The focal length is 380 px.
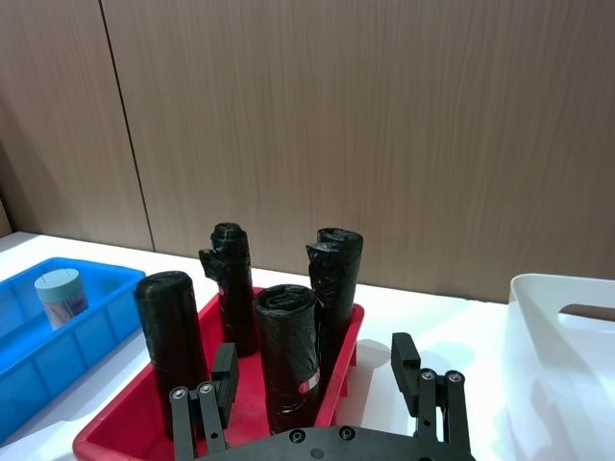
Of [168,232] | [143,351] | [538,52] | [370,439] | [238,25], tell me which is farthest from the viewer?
[168,232]

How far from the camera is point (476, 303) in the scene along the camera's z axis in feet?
1.724

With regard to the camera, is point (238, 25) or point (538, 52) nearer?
point (538, 52)

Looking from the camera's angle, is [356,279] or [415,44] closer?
[356,279]

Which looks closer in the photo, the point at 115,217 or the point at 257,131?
the point at 257,131

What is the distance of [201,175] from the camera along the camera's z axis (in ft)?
2.021

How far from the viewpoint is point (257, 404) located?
381 millimetres

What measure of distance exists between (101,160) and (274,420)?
583 millimetres

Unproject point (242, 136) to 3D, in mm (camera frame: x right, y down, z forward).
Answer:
(-94, -140, 564)

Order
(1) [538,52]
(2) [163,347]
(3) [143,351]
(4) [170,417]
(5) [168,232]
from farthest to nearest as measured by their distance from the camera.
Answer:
(5) [168,232] > (3) [143,351] > (1) [538,52] > (4) [170,417] > (2) [163,347]

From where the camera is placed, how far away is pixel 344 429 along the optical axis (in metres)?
0.107

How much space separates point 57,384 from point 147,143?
0.388m

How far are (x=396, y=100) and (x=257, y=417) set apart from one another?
1.284ft

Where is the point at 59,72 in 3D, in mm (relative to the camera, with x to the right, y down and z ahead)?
(-419, -269, 636)

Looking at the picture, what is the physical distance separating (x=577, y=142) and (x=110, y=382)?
1.905 ft

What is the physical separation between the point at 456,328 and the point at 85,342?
1.460 ft

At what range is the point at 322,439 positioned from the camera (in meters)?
0.103

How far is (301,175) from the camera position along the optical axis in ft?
1.820

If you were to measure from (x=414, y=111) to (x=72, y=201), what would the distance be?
667mm

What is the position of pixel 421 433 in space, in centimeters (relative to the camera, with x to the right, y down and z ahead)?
(3.6, 6.3, 11.7)

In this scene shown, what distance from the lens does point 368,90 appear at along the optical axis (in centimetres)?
47.4

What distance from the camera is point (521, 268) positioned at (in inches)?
19.40

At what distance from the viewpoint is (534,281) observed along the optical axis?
1.228ft
